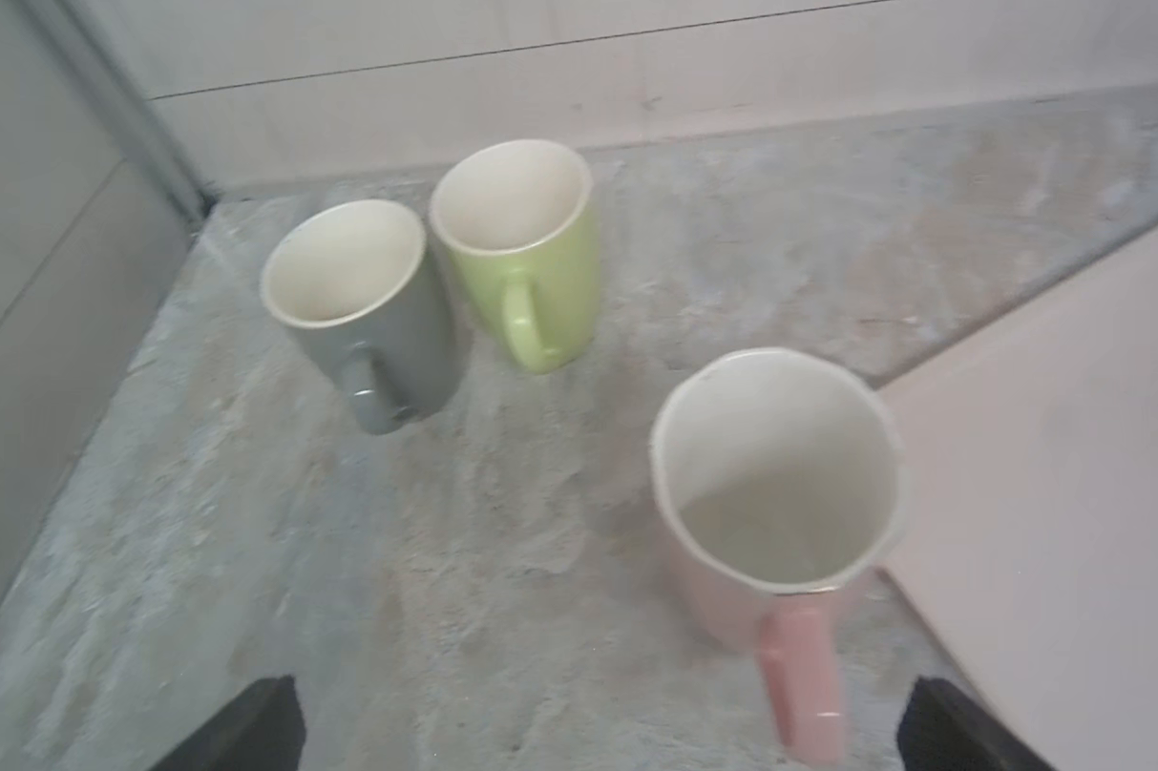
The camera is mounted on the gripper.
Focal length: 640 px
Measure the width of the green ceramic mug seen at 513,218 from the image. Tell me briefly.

I'd say 7.4 centimetres.

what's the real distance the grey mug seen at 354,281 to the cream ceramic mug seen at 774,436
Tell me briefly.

Close to 23.4 centimetres.

